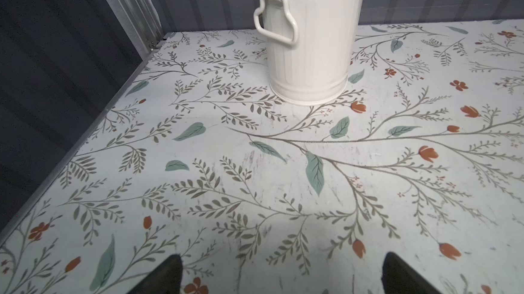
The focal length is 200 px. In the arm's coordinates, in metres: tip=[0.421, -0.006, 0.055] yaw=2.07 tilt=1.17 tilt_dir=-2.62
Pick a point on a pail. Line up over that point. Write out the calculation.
Pail: at (307, 41)
Going straight down, the gripper lands at: (285, 279)
Gap right in the image ≈ 0.024 m
Gap up in the image ≈ 0.147 m
Image right, in the arm's axes = (cos(yaw), sin(yaw)) = (cos(2.07), sin(2.07)) = (-0.479, 0.878)
Image up, in the arm's axes = (-sin(yaw), cos(yaw)) = (-0.878, -0.479)
Move = gap right × image right + gap up × image up = 0.024 × (-0.479, 0.878) + 0.147 × (-0.878, -0.479) = (-0.141, -0.049) m
Goal = tip + move = (0.421, -0.006) + (-0.141, -0.049) = (0.280, -0.055) m
Length of the move = √((-0.141)² + (-0.049)²) = 0.149 m
Lined up before moving (within 0.02 m)? 0.149 ≥ 0.02, so no
